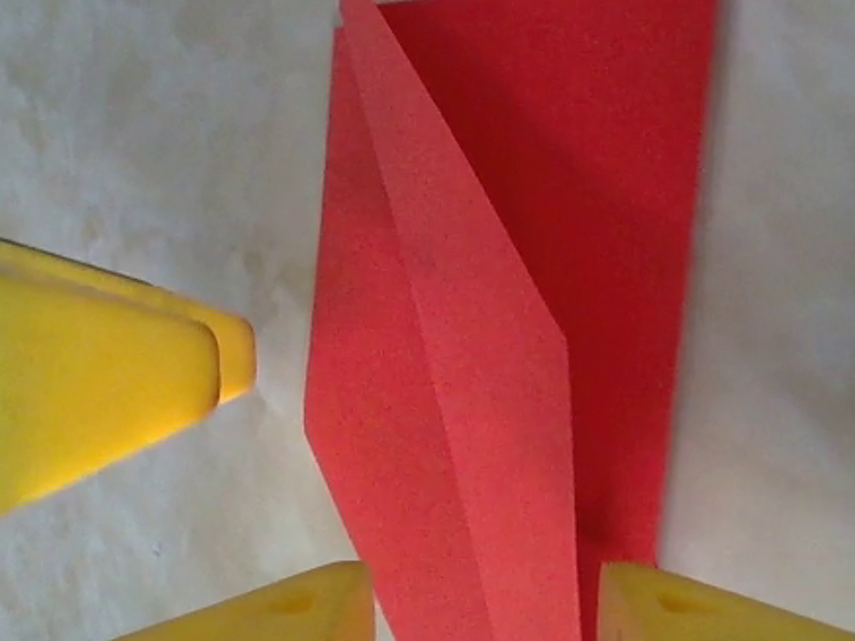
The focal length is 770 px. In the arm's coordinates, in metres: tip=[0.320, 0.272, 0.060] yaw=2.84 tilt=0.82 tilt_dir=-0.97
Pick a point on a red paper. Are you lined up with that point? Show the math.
Red paper: pixel (514, 153)
Spot straight below the gripper: (673, 521)
Error right in the image ≈ -0.029 m
Error up in the image ≈ 0.066 m
Image right, in the arm's axes = (cos(yaw), sin(yaw)) = (cos(2.84), sin(2.84)) = (-0.955, 0.297)
Image up, in the arm's axes = (-sin(yaw), cos(yaw)) = (-0.297, -0.955)
Move = error right · image right + error up · image up = -0.029 · (-0.955, 0.297) + 0.066 · (-0.297, -0.955) = (0.008, -0.072) m
Goal = tip + move = (0.320, 0.272) + (0.008, -0.072) = (0.328, 0.200) m
Distance to move = √(0.008² + (-0.072)²) = 0.072 m
Lined up (within 0.02 m)? 0.072 ≥ 0.02, so no
